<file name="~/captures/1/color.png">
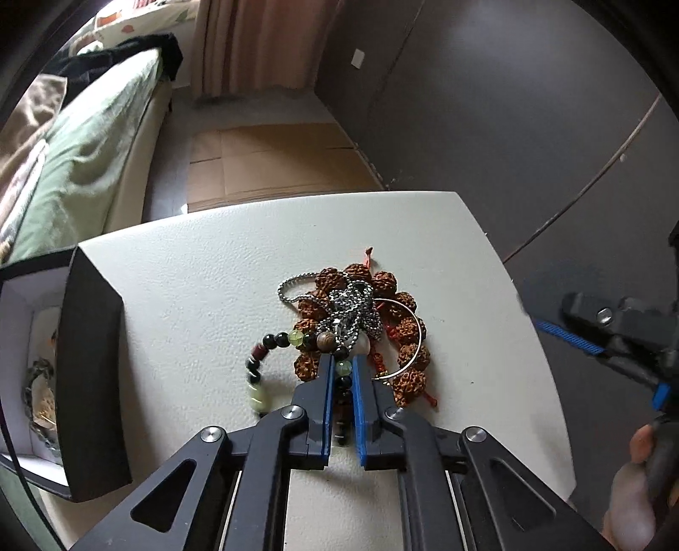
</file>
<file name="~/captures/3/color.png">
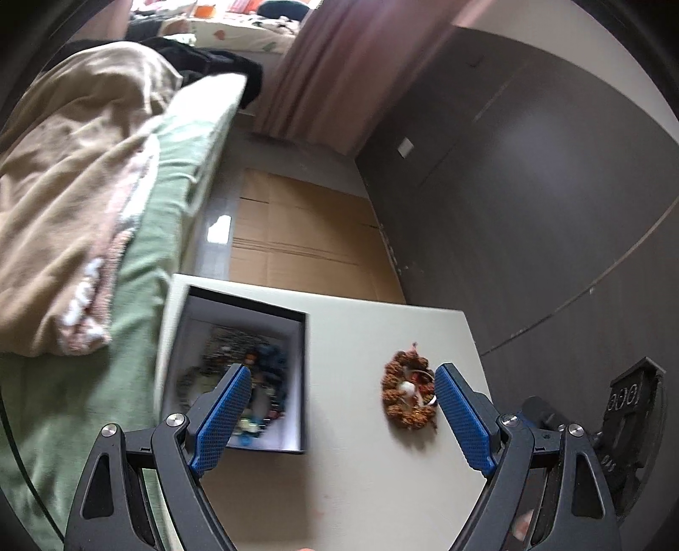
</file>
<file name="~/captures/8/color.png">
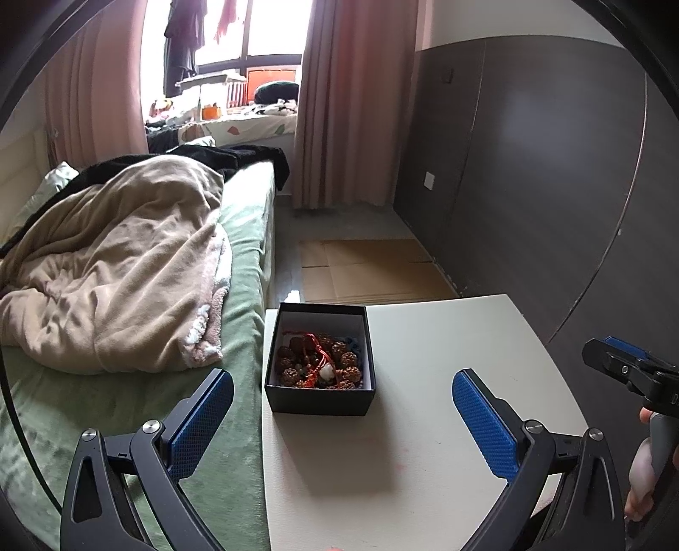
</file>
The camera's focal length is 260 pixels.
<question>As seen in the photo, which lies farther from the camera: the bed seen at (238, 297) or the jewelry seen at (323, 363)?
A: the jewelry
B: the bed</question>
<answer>B</answer>
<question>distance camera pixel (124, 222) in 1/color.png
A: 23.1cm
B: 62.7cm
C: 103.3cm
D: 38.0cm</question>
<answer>D</answer>
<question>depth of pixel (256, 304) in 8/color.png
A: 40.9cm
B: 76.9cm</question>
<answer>A</answer>
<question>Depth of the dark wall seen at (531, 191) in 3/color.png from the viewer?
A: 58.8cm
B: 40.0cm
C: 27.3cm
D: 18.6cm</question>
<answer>A</answer>
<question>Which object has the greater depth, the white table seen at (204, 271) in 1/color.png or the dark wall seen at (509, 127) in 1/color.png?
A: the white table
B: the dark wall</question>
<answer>B</answer>
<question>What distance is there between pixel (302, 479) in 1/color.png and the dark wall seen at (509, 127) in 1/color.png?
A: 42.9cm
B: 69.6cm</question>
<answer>B</answer>
